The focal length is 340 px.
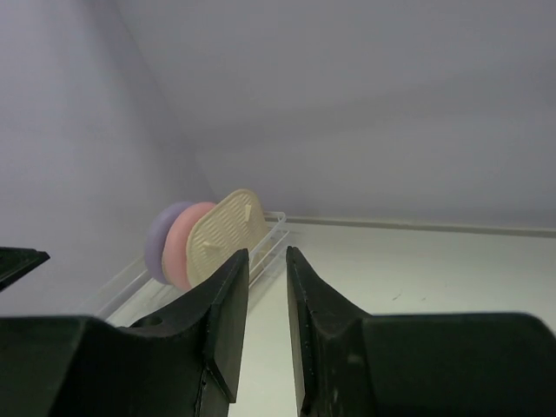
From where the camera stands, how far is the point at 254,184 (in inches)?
38.10

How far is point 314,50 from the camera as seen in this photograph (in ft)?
2.119

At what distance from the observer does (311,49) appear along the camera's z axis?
0.648m

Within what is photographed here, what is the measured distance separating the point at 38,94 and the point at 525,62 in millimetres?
917

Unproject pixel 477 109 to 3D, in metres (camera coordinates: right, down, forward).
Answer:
(0.323, -0.165, 0.555)

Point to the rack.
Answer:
[282, 228]

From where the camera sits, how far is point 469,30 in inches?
19.64

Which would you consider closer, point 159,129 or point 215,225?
point 215,225

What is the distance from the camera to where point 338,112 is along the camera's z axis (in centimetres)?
69.5

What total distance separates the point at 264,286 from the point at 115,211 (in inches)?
17.73

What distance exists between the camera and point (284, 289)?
686 mm

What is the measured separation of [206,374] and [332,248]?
2.241 feet

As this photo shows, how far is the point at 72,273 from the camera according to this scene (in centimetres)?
80.3

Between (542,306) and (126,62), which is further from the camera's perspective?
(126,62)

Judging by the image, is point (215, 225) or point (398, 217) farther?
point (398, 217)

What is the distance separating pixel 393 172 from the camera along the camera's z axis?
70.7 cm

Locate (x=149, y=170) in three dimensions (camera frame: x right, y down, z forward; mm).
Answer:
(-361, -112, 951)

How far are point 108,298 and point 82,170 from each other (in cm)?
32.6
